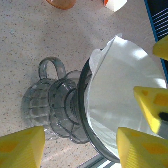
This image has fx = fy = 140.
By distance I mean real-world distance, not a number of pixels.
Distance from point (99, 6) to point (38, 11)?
9.0 inches
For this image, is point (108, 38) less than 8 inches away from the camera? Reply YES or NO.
NO
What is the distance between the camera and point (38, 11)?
11.4 inches
